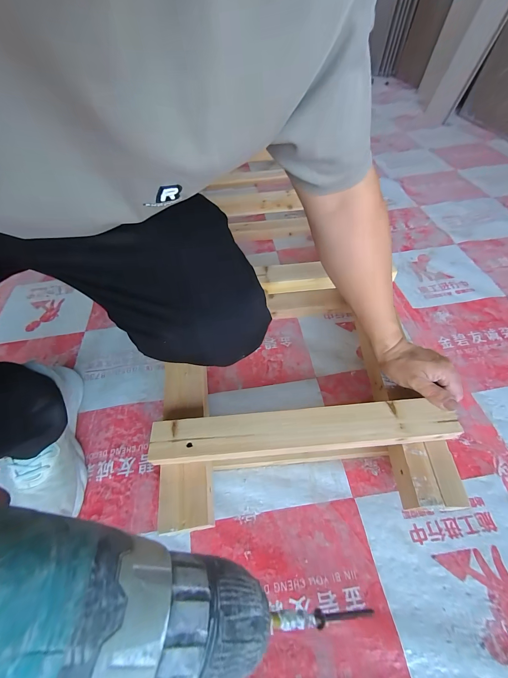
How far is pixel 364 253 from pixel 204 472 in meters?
0.357

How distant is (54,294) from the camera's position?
72.1 cm

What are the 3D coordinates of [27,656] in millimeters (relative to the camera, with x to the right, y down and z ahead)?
(-51, 72, 60)

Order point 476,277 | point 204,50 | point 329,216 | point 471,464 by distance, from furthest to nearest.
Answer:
point 476,277 → point 471,464 → point 329,216 → point 204,50

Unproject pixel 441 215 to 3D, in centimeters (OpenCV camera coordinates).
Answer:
(57.4, -37.4, 82.8)

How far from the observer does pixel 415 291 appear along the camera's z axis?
0.646 m

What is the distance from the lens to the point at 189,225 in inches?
12.13

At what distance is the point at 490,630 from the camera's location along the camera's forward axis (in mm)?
312

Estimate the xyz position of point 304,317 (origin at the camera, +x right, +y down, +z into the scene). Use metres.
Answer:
(0.116, -0.048, 0.619)

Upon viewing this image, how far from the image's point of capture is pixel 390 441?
0.353m

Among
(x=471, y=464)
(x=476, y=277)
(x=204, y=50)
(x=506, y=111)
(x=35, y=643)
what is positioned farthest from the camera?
(x=506, y=111)

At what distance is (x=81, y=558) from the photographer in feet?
0.249

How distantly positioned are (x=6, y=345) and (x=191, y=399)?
0.512 meters

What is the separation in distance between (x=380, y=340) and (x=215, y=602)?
0.377 m

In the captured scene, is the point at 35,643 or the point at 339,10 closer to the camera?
the point at 35,643

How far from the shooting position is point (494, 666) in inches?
11.50

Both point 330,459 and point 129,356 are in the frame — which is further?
point 129,356

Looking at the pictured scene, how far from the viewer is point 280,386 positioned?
1.705 ft

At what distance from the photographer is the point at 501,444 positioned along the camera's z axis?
0.434m

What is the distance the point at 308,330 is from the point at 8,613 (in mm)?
570

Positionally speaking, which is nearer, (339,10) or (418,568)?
(339,10)

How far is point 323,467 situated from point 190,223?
0.406 m

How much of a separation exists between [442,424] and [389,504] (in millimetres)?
149
